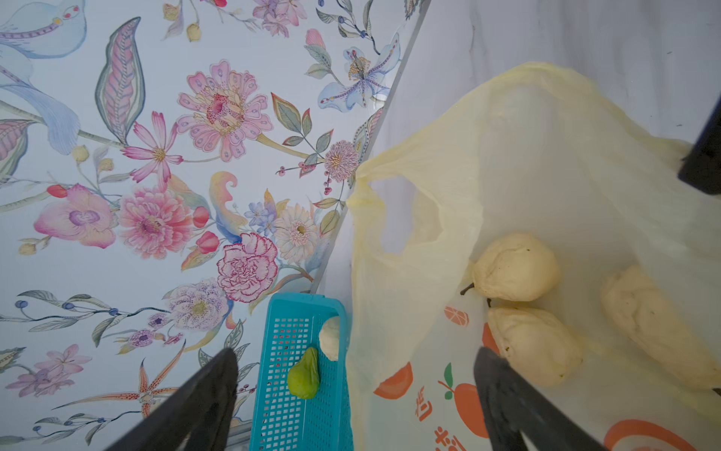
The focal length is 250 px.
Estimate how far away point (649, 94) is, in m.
0.263
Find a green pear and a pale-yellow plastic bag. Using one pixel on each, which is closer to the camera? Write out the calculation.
Green pear: at (304, 379), depth ≈ 49.6 cm
Pale-yellow plastic bag: at (401, 288), depth ≈ 16.8 cm
Depths: 16.8 < 49.6
Closer to the camera: pale-yellow plastic bag
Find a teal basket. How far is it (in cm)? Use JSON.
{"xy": [294, 423], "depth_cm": 54.1}
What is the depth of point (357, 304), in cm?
18.0
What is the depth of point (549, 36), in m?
0.345
